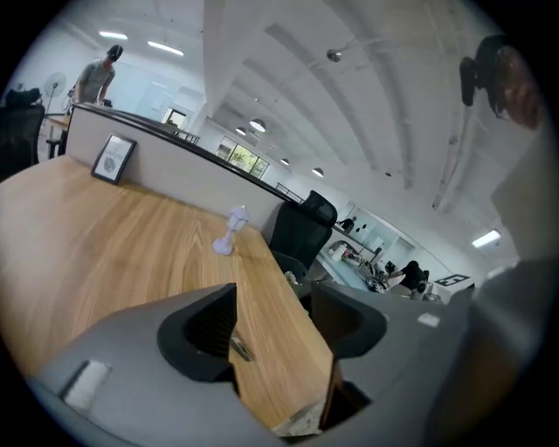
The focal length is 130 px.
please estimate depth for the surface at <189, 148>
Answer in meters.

0.493 meters

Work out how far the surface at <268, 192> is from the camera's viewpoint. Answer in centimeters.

77.9 centimeters

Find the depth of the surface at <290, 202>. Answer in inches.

33.7 inches

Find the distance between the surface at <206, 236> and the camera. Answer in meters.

0.487 meters

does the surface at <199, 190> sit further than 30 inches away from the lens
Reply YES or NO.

NO

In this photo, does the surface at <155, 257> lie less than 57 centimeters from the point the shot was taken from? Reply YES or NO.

YES

